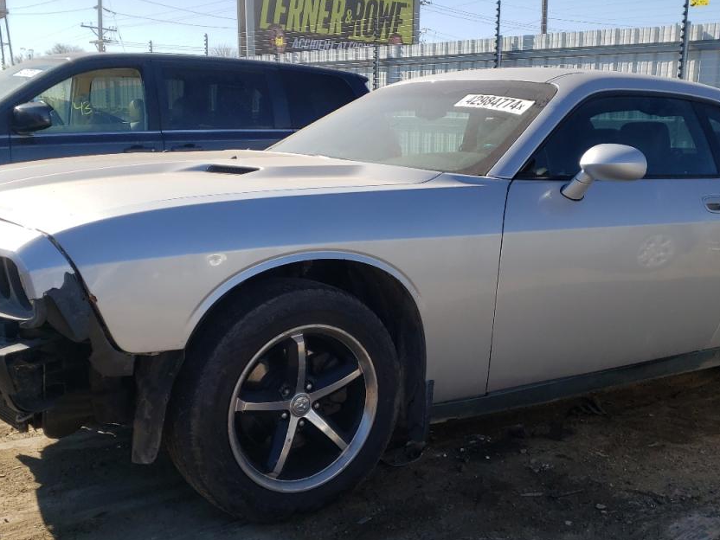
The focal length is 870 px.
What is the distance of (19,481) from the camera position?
349cm

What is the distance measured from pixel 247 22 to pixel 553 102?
4063 cm

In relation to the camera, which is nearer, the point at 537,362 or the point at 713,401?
the point at 537,362

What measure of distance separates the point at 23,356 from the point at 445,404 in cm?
158

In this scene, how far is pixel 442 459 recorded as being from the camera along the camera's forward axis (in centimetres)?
371

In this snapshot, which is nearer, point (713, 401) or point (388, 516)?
point (388, 516)

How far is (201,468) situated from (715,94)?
10.8 feet

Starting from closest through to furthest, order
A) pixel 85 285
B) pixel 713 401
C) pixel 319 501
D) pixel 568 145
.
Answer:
pixel 85 285, pixel 319 501, pixel 568 145, pixel 713 401

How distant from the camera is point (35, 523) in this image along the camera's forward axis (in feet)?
10.3

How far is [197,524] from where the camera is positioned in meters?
3.11

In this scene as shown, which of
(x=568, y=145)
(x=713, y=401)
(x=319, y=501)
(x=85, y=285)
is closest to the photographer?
(x=85, y=285)

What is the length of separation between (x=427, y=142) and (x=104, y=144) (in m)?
3.84

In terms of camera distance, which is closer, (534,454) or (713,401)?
(534,454)

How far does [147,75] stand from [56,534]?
474 centimetres

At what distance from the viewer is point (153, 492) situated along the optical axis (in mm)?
3365

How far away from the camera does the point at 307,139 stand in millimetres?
4374

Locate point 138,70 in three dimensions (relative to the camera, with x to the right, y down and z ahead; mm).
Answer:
(-1741, -1563, 7042)

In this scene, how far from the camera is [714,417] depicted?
439cm

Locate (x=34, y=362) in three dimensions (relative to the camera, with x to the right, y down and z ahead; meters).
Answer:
(-0.99, 0.28, 2.69)

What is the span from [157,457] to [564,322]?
1824 millimetres

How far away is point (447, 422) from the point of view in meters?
4.16

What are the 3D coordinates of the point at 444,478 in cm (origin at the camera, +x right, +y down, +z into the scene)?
(35, 86, 352)

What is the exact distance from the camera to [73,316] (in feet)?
8.44
